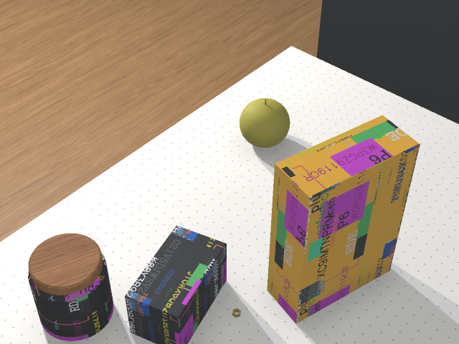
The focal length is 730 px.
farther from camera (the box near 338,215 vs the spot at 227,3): The spot at 227,3.
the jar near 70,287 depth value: 2.6 ft.
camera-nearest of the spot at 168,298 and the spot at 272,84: The spot at 168,298.
